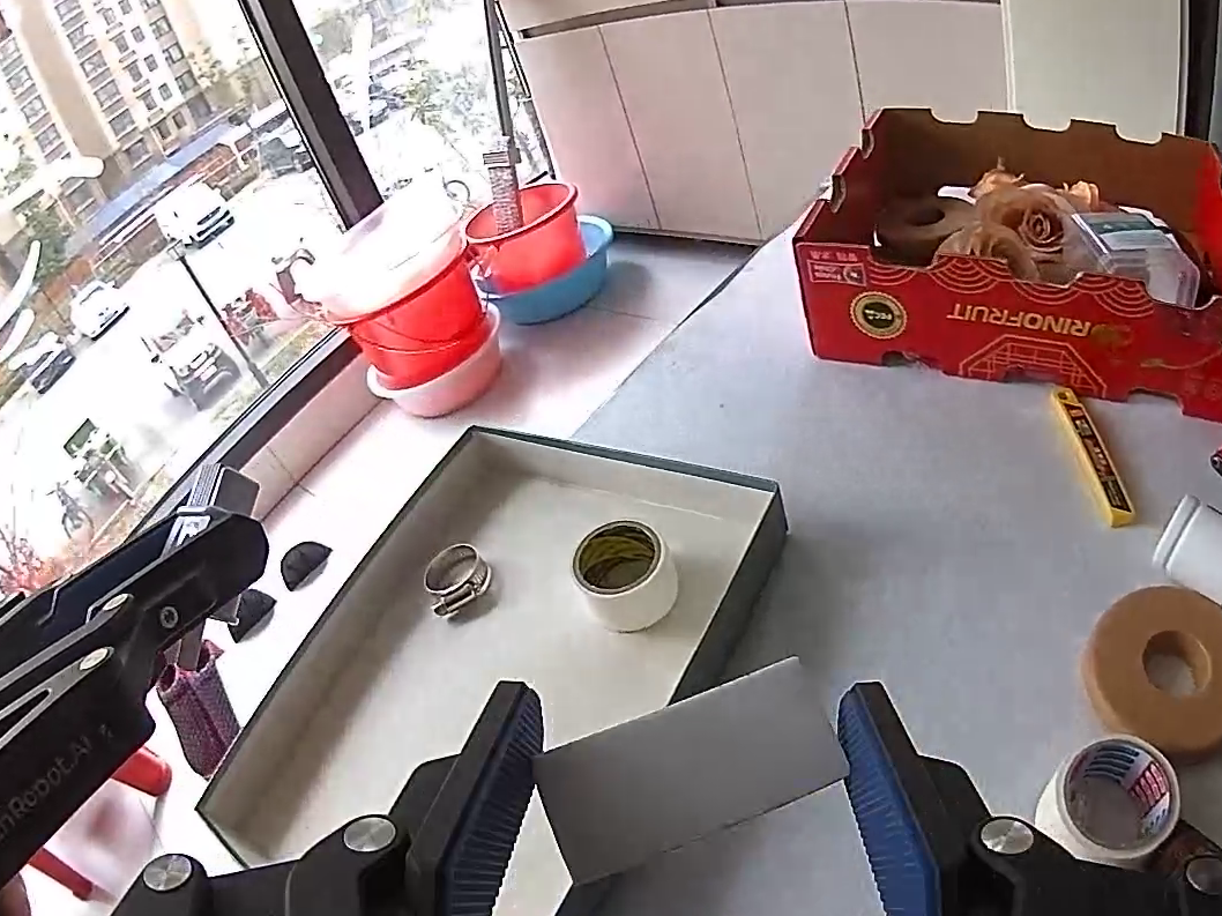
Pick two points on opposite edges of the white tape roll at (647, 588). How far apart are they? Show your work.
Actual size ≈ 5.5 cm
Opposite edges: (600, 527), (654, 624)
Apparent size = sqrt((654 - 600)^2 + (624 - 527)^2) = 111 px
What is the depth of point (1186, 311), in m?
0.296
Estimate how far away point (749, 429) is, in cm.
41.7
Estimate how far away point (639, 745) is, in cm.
11.2
